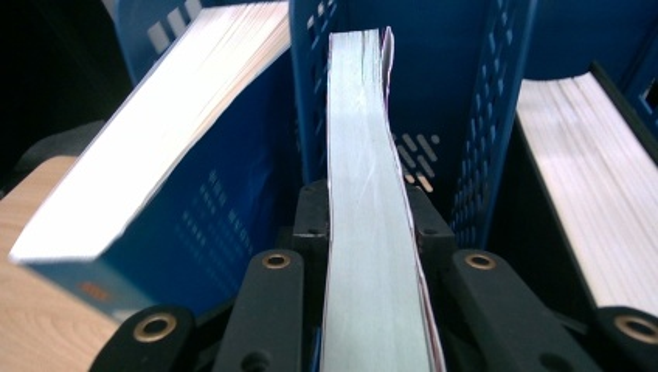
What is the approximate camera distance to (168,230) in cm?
10.5

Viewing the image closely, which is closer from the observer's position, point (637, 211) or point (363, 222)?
point (363, 222)

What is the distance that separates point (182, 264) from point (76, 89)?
160.5cm

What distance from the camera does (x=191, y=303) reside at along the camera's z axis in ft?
0.391

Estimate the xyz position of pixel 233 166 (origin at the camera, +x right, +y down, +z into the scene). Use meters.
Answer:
(-0.039, -0.008, 0.138)

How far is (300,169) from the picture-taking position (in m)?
0.207

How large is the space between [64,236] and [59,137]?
179.8cm

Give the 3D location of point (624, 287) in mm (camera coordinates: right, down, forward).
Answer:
(82, 28, 93)

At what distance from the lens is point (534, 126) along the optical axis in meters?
0.142

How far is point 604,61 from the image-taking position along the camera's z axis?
18.7cm

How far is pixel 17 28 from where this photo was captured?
118.2 cm

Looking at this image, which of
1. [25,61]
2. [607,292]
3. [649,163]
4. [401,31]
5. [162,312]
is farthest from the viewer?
[25,61]

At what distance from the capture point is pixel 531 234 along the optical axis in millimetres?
127

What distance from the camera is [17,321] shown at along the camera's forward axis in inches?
13.94

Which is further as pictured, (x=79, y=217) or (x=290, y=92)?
(x=290, y=92)

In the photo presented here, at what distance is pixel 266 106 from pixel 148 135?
52 mm

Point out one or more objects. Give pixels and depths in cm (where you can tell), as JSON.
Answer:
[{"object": "thin book", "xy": [373, 217], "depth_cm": 8.0}, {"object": "blue file rack", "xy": [483, 117]}]

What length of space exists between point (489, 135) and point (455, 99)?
0.268 ft
